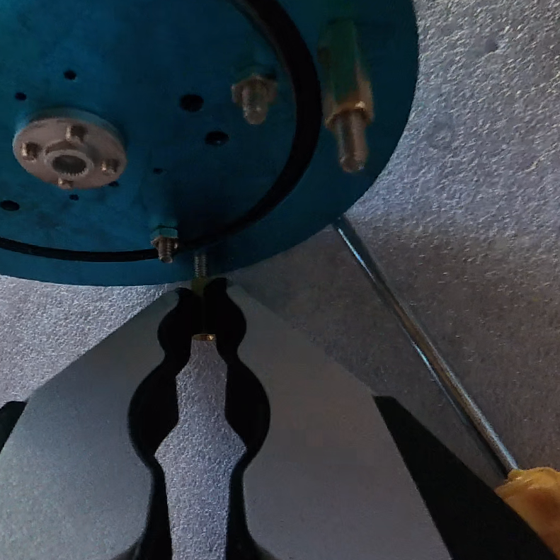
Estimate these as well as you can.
**Question:** Say whether the spot at <277, 30> is located less than 4 centimetres from the camera that shot this. (yes/no)
**Answer:** No.

**Question:** Determine whether the spot at <267, 475> is positioned at a distance of less than 12 centimetres from the camera. (yes/no)
**Answer:** Yes.

**Question:** Pick the farther one: the spot at <421, 3> or the spot at <263, 183>.
**Answer:** The spot at <421, 3>.

